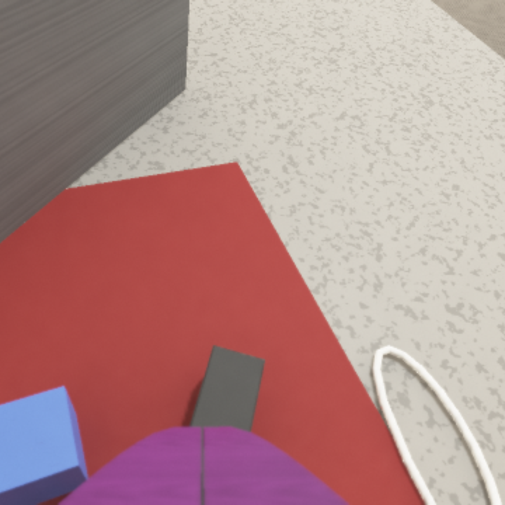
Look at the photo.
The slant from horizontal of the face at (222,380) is 0 deg.
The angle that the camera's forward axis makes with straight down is 41 deg.
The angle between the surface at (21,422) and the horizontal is 0 deg.
